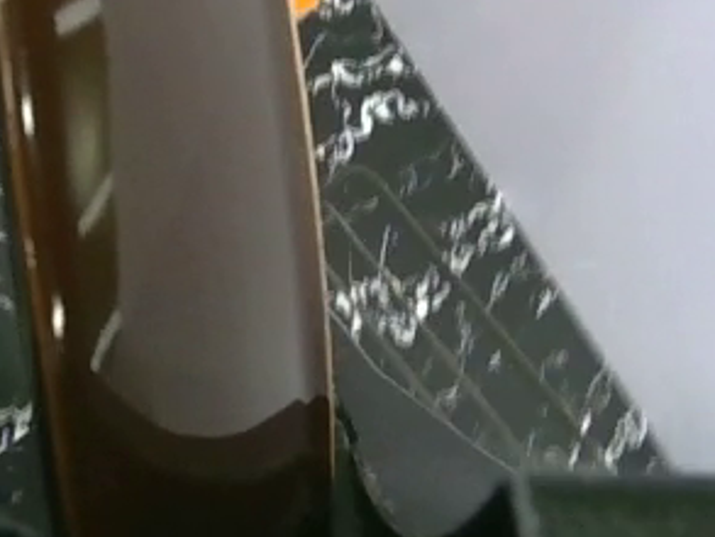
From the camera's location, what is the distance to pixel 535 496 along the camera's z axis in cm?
3.5

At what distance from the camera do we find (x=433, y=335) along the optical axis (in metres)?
0.74

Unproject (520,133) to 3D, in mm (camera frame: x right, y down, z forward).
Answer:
(139, -118, 838)

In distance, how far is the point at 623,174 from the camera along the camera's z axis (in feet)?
2.63

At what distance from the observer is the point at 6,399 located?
1.615 feet

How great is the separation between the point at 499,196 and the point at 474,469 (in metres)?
0.80

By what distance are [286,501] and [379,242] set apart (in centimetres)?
64.7

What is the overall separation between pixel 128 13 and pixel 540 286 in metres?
0.80

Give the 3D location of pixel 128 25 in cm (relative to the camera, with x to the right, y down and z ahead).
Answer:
(-2.0, -2.1, 8.0)

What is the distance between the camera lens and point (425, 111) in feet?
2.78

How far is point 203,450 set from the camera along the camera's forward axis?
85mm

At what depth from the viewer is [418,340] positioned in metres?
0.73

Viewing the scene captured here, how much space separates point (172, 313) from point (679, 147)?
0.74 metres

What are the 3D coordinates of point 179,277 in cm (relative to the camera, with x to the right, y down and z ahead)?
(-1.6, 0.1, 8.5)

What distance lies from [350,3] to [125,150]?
787 millimetres

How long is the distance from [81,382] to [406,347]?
2.116 feet

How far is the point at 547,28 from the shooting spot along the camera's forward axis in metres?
0.78

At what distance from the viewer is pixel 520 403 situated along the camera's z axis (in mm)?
780
